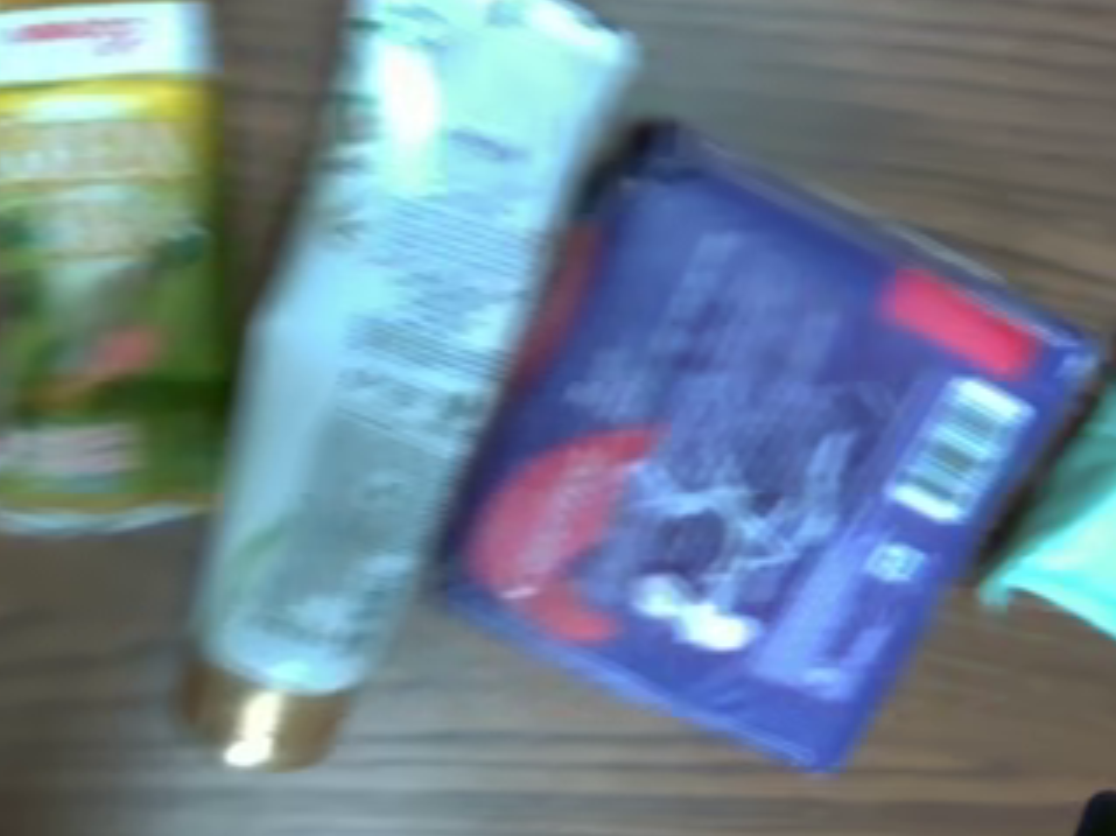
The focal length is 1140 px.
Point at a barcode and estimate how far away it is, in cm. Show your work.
Pixel: (981, 414)
Edge pixels: (925, 515), (995, 386)
Size in pixels = sqrt((995 - 925)^2 + (515 - 386)^2) = 147 px
True size: about 3.4 cm
Depth = focal length * true size / size in pixels = 1140 * 3.4 / 147 = 26.4 cm
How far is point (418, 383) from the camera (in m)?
0.284
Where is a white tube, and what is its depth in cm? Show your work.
Pixel: (484, 68)
Edge pixels: (258, 316), (488, 411)
Size in pixels = sqrt((488 - 258)^2 + (411 - 316)^2) = 249 px
True size: about 6.3 cm
Depth = focal length * true size / size in pixels = 1140 * 6.3 / 249 = 28.8 cm
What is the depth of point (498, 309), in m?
0.280
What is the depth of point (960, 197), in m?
0.307
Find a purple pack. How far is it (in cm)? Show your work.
Pixel: (792, 386)
Edge pixels: (640, 698), (870, 222)
Size in pixels = sqrt((870 - 640)^2 + (698 - 222)^2) = 529 px
True size: about 12.7 cm
Depth = focal length * true size / size in pixels = 1140 * 12.7 / 529 = 27.4 cm
